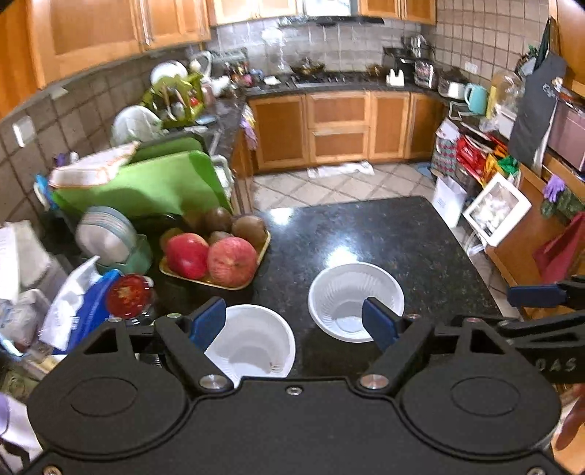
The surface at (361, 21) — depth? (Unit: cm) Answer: 182
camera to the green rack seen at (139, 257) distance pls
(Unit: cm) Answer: 46
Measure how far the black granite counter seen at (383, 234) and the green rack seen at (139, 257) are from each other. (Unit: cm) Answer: 47
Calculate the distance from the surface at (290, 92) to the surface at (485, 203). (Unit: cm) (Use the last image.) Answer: 174
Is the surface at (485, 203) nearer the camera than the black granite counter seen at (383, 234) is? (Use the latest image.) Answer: No
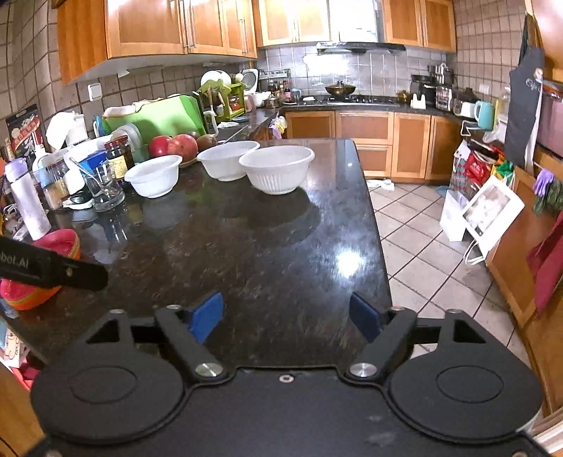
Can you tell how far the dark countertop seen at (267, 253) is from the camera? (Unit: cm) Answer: 31
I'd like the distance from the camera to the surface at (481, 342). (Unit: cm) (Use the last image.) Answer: 6
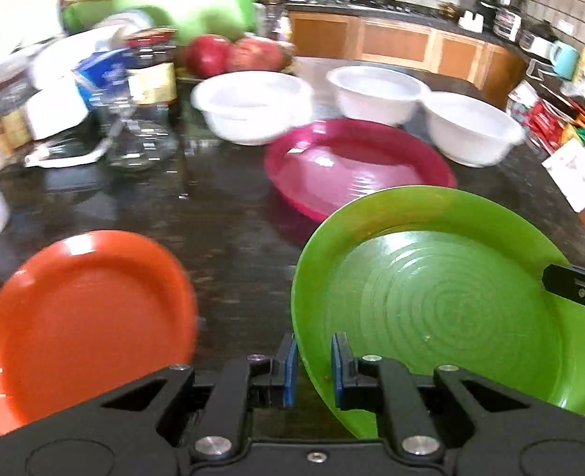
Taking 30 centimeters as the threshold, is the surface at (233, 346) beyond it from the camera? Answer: No
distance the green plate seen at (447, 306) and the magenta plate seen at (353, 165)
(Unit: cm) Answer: 22
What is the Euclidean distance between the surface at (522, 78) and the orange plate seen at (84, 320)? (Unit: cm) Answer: 294
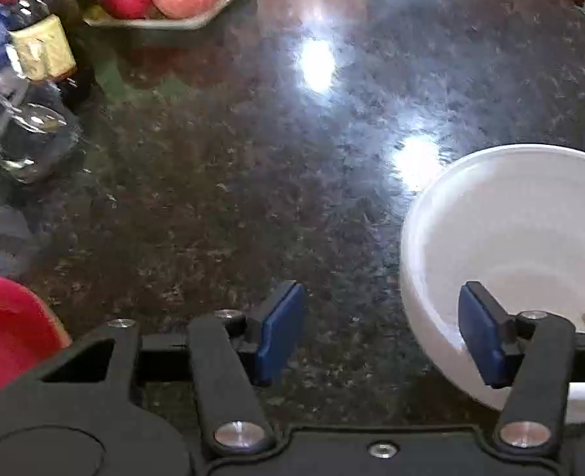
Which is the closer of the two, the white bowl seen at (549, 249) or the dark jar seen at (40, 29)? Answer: white bowl
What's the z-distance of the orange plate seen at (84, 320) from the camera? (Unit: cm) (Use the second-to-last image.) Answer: 23
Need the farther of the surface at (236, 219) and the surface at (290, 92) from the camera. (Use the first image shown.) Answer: surface at (290, 92)
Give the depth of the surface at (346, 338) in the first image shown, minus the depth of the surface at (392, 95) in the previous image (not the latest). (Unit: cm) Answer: -14
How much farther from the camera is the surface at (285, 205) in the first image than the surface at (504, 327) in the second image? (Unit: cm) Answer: 120
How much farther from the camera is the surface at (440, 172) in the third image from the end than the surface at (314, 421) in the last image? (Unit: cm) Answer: 229
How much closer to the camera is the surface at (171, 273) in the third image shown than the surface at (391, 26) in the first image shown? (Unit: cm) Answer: 185
